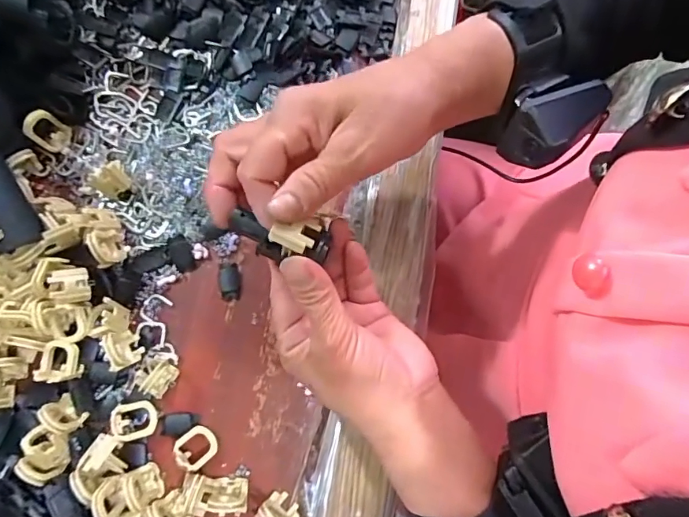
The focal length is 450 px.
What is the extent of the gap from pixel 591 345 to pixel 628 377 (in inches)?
0.75

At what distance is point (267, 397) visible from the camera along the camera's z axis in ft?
0.96

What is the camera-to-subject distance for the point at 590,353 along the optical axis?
0.17 metres

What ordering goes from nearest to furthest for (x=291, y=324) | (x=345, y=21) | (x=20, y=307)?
(x=291, y=324) → (x=20, y=307) → (x=345, y=21)

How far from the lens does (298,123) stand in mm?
206

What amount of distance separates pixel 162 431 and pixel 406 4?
347 millimetres

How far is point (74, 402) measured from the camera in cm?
28.1

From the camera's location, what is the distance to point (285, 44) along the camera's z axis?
1.081 ft

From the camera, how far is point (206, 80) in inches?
13.01

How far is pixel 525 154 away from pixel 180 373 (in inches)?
9.67

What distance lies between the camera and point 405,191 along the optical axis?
1.017 ft

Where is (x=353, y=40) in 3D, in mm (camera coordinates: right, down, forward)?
(7, -165, 343)

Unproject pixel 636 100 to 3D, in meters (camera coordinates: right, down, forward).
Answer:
(0.272, -0.147, 0.420)

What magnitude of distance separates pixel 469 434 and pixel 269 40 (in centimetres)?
29.4

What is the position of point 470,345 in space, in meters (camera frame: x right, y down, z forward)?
(0.094, 0.065, 0.338)

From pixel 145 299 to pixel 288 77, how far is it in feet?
0.61

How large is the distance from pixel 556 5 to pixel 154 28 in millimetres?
269

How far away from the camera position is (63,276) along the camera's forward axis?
277 millimetres

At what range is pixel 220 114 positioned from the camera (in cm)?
32.3

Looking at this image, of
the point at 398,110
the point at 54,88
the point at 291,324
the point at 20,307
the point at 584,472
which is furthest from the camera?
the point at 54,88

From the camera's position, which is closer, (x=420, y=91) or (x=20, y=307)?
(x=420, y=91)

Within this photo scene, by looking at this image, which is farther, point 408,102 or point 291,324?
point 291,324

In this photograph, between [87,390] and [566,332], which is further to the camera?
[87,390]
